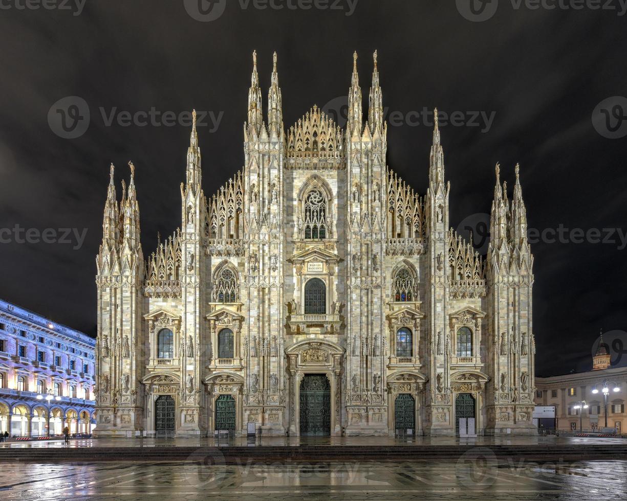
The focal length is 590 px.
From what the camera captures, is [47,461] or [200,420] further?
[200,420]

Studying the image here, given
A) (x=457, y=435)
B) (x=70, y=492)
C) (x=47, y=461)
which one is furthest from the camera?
(x=457, y=435)

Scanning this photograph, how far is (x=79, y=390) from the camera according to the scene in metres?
76.9

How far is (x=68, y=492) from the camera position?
57.7ft

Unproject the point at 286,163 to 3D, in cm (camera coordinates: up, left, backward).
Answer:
(694, 216, -4731)

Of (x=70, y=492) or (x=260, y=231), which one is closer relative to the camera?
(x=70, y=492)

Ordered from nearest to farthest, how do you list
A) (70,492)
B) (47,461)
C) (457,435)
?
(70,492), (47,461), (457,435)

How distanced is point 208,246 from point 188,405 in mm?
12017

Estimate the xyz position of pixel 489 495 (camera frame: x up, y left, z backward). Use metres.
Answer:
(-6.77, -4.86, -16.44)

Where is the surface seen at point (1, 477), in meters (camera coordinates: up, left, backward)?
(-8.23, 11.28, -21.53)

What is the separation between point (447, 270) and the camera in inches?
1761

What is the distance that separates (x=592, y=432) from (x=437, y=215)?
3722 centimetres

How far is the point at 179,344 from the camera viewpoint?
4450 centimetres

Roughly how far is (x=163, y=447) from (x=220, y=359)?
46.6 ft

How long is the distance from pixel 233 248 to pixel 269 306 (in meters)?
5.60

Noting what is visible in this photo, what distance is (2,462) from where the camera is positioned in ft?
92.1

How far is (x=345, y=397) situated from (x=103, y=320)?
18975 mm

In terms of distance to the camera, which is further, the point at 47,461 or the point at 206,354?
the point at 206,354

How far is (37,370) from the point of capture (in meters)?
65.6

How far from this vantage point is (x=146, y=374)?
44.6m

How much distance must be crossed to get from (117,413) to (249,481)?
2744 cm

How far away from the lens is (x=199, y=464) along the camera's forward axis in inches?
1001

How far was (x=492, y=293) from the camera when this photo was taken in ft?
146
